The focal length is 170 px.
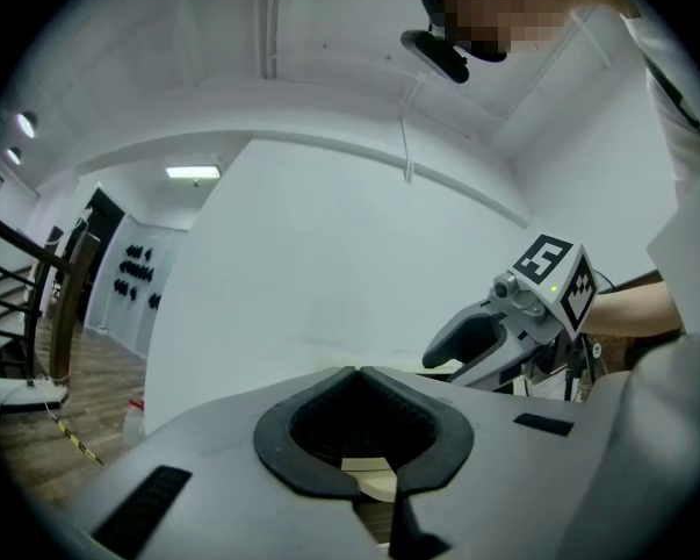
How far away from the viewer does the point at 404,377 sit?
0.290 ft

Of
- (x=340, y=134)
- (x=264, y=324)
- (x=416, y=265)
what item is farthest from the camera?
(x=340, y=134)

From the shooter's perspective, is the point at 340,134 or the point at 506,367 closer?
the point at 506,367

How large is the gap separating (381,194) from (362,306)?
2.020 feet

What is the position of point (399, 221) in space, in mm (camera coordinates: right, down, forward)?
(254, -301, 855)

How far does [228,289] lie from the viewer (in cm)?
59.7

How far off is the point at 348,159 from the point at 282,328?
988 millimetres

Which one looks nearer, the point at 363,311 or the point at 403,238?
the point at 363,311

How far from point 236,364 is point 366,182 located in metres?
1.03

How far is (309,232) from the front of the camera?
739 millimetres

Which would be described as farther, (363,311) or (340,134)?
(340,134)

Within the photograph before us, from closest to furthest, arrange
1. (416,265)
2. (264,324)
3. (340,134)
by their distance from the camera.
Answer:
(264,324), (416,265), (340,134)

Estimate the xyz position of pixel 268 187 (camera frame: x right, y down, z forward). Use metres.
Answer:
(-0.408, -0.462, 0.779)

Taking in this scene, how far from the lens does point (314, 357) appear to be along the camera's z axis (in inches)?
22.79

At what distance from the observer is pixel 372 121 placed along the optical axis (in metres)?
1.09

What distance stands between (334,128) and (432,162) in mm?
708

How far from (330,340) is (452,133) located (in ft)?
7.01

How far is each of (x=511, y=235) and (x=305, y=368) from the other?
164.6cm

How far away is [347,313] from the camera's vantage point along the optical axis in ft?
2.17

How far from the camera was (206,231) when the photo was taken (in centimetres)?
65.1

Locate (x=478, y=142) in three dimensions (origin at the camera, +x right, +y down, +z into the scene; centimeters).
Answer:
(142.7, -154.3, 138.2)

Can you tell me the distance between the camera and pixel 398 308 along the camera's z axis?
2.325 feet

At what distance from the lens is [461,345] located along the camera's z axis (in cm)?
19.7
